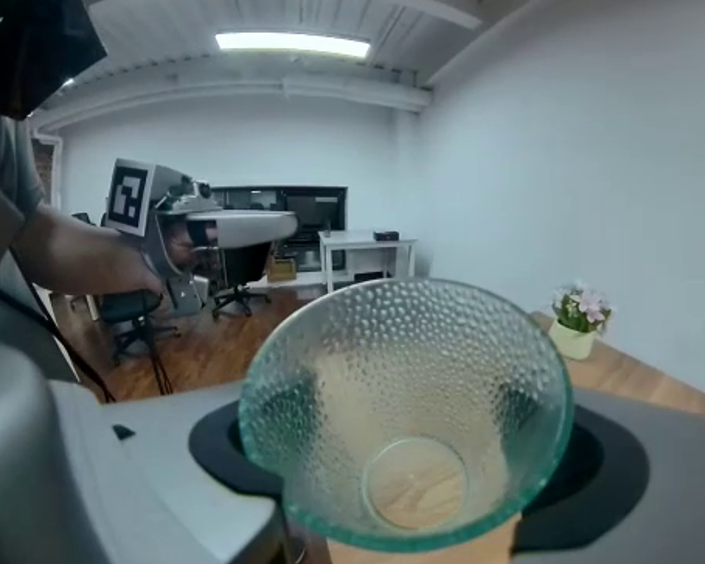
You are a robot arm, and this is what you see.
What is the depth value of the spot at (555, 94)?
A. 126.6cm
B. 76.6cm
B
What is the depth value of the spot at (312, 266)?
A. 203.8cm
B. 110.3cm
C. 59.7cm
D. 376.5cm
D
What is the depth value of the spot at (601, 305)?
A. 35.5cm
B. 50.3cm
A
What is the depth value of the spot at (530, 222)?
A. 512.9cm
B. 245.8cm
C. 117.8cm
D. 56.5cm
C
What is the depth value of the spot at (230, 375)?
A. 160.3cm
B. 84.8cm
A
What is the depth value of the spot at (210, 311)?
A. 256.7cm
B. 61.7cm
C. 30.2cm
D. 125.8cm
A
